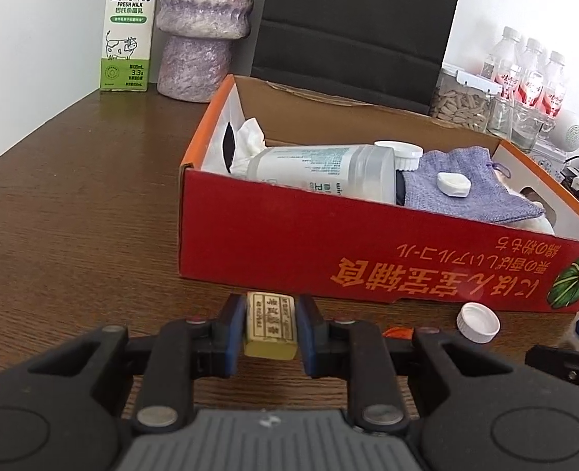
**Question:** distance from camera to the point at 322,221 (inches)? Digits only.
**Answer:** 8

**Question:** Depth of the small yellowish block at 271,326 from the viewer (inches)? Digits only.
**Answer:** 5

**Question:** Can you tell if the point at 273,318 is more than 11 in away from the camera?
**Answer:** No.

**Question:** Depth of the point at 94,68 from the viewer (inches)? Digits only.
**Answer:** 22

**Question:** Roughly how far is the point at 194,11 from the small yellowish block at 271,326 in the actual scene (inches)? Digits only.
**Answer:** 17

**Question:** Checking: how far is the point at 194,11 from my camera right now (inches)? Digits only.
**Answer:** 16

